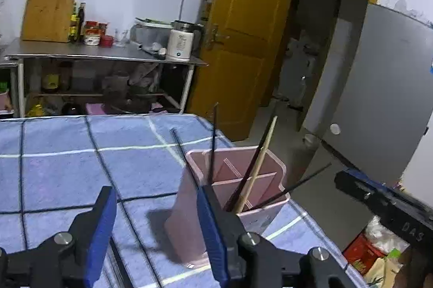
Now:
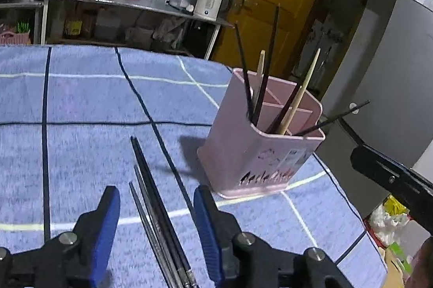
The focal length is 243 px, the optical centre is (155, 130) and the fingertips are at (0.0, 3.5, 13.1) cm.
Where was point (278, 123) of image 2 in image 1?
[236, 197]
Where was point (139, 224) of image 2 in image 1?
out of view
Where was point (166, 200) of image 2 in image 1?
[135, 278]
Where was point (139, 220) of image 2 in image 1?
out of view
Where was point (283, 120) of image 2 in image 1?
[242, 192]
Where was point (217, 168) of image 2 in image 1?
[184, 238]
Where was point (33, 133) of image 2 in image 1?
[13, 222]
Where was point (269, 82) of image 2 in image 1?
[228, 154]
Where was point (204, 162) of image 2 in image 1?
[171, 234]
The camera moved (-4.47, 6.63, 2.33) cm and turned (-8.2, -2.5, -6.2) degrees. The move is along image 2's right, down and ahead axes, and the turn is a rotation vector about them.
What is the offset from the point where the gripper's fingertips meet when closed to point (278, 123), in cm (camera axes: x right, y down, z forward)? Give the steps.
Match in image 1: (236, 197)
Lens distortion: too large to triangulate
Estimated depth ≈ 29.0 cm
Right of the camera ≈ 16.2 cm
Down from the camera ≈ -0.9 cm
Offset = (right, down, depth) − fingertips = (16.2, -0.9, 29.0) − (0.0, 3.5, 13.1) = (16.2, -4.4, 15.9) cm
Between the fingers? no
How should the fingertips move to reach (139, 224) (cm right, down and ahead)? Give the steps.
Match in image 1: out of view, so can't triangulate
Estimated depth ≈ 24.4 cm
Right of the camera ≈ -1.7 cm
Down from the camera ≈ 10.0 cm
Offset = (right, down, depth) − fingertips = (-1.7, 10.0, 24.4) − (0.0, 3.5, 13.1) = (-1.7, 6.5, 11.3) cm
Between the fingers? no
